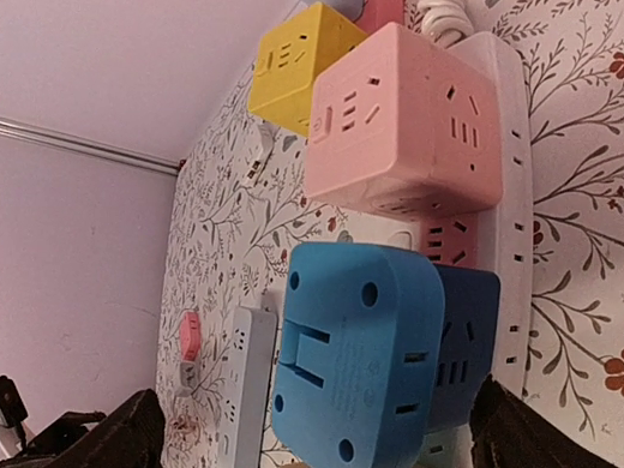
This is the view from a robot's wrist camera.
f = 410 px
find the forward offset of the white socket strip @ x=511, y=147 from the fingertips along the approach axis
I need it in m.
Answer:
Still 0.09 m.
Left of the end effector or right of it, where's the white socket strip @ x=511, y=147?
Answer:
Right, that's it.
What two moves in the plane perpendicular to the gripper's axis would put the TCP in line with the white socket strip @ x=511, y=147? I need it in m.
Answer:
Move the gripper 0.08 m to the right and 0.04 m up.
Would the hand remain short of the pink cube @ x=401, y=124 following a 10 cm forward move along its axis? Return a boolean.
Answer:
False
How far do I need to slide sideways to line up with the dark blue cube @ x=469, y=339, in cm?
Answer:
Should be 5 cm to the right.
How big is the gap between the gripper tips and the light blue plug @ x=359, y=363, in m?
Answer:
My estimate: 0.02 m.
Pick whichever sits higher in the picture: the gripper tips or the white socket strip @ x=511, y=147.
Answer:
In the picture, the white socket strip @ x=511, y=147 appears higher than the gripper tips.
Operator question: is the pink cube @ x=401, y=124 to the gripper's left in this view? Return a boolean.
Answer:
False
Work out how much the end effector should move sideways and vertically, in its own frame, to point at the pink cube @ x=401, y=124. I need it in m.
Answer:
The in-plane displacement from the gripper axis to the pink cube @ x=401, y=124 amounts to 0.03 m to the right and 0.06 m up.
